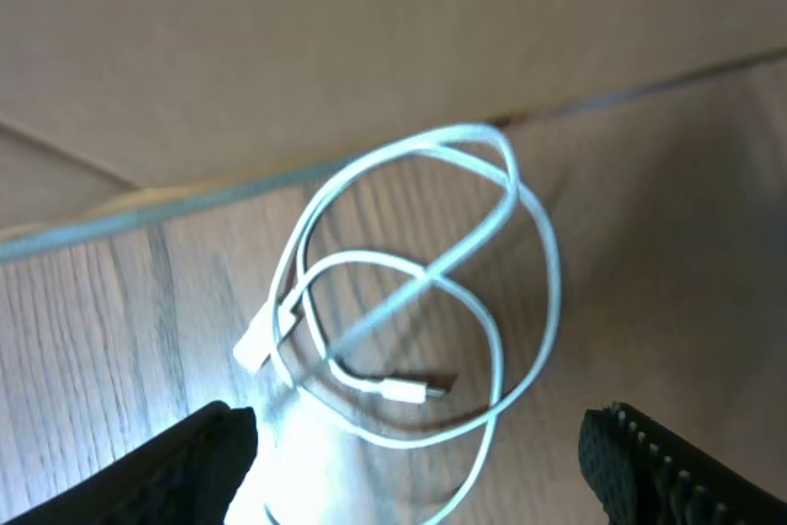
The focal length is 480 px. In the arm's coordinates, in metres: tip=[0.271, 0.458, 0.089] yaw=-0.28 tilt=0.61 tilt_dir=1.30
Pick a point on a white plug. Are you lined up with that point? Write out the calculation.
White plug: at (252, 347)
Spot straight below the gripper: (419, 385)
Offset right in the image ≈ -0.067 m
Offset up in the image ≈ 0.014 m
Image right, in the arm's axes = (cos(yaw), sin(yaw)) = (cos(-0.28), sin(-0.28)) = (0.961, -0.276)
Image up, in the arm's axes = (-sin(yaw), cos(yaw)) = (0.276, 0.961)
Move = offset right · image right + offset up · image up = -0.067 · (0.961, -0.276) + 0.014 · (0.276, 0.961) = (-0.061, 0.032) m
New position = tip + move = (0.271, 0.458) + (-0.061, 0.032) = (0.210, 0.490) m
Distance to move = √((-0.061)² + 0.032²) = 0.069 m
Lined up (within 0.02 m)? 0.069 ≥ 0.02, so no
